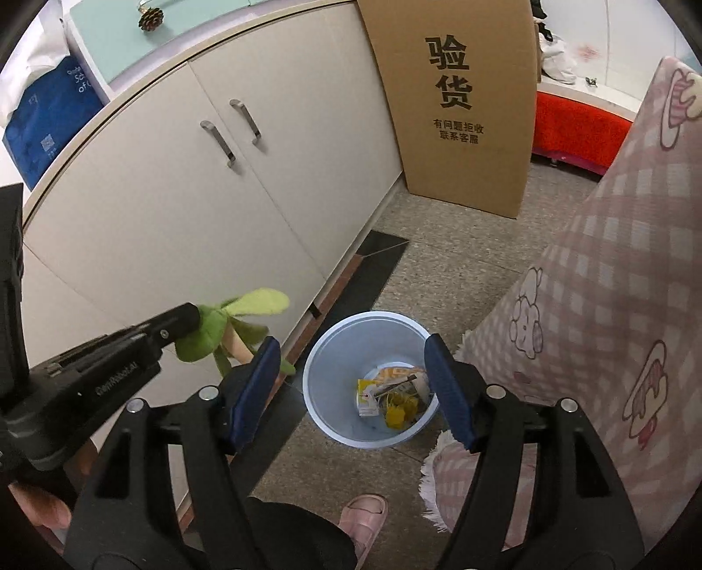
Question: Locate a tall cardboard box and estimate the distance from the camera (centimetres). It may not be in the frame, in which case answer missing.
Answer: (456, 110), 61.8 cm

Question: Depth of the point at (490, 350) from the viewer? (in centimetres)
Answer: 28.1 cm

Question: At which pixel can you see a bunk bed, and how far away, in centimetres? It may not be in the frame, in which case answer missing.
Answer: missing

Question: Is the pale blue bin nearer than 85 cm to the camera or not? It may not be in the frame, in which case answer missing.
Answer: yes

